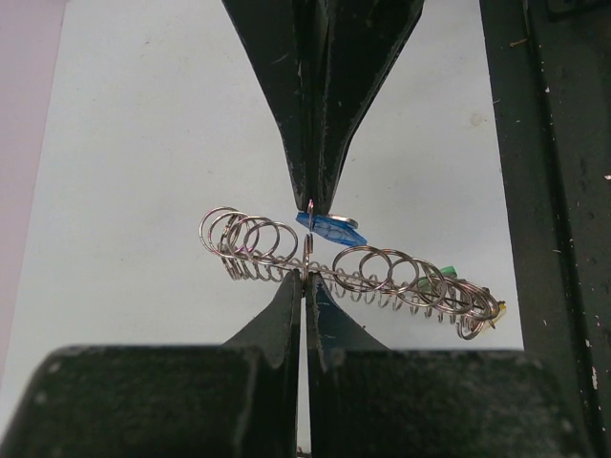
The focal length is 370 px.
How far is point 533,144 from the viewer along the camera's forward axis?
1.074 feet

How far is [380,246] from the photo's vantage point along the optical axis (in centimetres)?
36.0

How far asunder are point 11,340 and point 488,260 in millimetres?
677

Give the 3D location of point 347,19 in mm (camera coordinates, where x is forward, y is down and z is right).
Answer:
(85, -49, 9)

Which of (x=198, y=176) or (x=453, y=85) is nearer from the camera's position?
(x=453, y=85)

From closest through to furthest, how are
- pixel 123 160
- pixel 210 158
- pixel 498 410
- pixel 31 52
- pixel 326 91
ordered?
pixel 498 410, pixel 326 91, pixel 210 158, pixel 123 160, pixel 31 52

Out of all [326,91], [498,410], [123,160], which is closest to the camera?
[498,410]

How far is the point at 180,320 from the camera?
448mm

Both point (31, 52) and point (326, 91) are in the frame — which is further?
point (31, 52)

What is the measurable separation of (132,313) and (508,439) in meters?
0.524

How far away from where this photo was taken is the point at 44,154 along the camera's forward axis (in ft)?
2.069

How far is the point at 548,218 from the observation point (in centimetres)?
31.0

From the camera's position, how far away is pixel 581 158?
30.2cm

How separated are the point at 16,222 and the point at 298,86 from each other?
67.4 cm

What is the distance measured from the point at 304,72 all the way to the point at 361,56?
0.016m

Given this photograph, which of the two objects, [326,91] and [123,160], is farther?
[123,160]

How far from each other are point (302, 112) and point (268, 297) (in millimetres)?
314

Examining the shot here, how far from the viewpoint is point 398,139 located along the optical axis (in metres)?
0.373

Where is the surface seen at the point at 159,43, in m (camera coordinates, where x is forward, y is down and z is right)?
(0.567, -0.289, -0.228)

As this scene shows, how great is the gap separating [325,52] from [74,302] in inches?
22.60

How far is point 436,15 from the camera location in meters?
0.382

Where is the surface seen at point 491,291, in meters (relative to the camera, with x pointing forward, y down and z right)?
(0.312, 0.050, 0.153)

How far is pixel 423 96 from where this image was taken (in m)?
0.371
